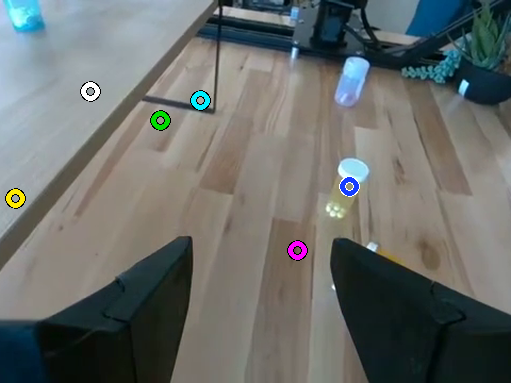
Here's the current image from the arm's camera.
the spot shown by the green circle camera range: 44.3 centimetres.
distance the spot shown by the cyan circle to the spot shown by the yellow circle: 36.5 centimetres.
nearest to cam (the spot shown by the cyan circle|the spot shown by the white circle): The spot shown by the white circle.
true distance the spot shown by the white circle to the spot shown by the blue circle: 22.8 centimetres.
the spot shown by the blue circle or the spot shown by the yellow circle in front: The spot shown by the yellow circle.
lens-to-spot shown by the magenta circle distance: 32.4 centimetres.
